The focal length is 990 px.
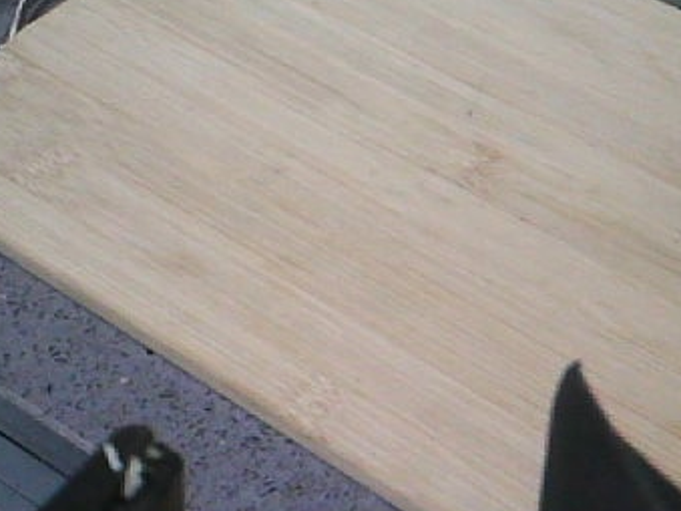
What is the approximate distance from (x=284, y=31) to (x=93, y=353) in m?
0.150

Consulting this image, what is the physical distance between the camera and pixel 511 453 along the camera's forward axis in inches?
12.39

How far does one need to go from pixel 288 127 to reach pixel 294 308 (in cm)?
7.7

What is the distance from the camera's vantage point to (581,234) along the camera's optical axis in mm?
355

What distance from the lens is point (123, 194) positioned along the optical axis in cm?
36.0

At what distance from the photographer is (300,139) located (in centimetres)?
37.3

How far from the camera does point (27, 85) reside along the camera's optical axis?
15.05 inches

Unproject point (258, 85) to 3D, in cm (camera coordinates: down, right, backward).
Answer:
(-6.7, -3.2, -38.6)

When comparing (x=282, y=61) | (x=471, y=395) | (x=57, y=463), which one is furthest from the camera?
(x=282, y=61)

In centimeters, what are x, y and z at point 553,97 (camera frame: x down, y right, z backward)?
(-6.2, 8.4, -38.7)

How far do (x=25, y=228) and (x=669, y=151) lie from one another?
0.240m

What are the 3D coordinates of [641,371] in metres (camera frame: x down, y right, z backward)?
(0.038, 0.099, -0.329)

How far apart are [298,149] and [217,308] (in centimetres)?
7.1

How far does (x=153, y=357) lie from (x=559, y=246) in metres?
0.148

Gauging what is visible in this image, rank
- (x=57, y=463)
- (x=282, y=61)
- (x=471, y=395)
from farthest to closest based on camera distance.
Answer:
(x=282, y=61), (x=57, y=463), (x=471, y=395)

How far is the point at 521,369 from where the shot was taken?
0.329 metres

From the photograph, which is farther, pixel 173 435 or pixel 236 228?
pixel 236 228

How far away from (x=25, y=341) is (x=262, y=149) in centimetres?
10.9

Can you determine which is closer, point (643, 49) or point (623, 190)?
point (623, 190)

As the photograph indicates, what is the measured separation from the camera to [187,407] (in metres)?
0.337

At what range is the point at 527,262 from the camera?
13.74 inches

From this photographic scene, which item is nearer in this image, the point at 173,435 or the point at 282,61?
the point at 173,435

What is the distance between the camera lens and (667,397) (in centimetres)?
32.5
